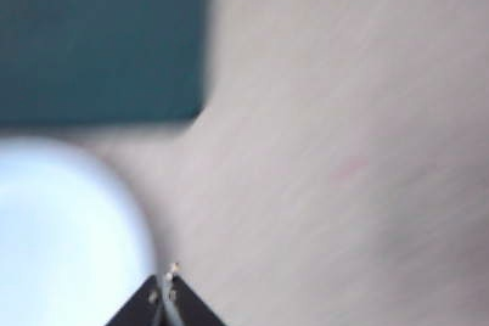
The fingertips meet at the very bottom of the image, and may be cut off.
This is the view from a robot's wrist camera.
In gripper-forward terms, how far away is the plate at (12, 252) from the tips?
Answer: 21.7 cm
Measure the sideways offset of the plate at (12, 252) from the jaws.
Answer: Left 10.0 cm
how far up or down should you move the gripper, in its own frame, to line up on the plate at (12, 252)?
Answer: Down 10.1 cm
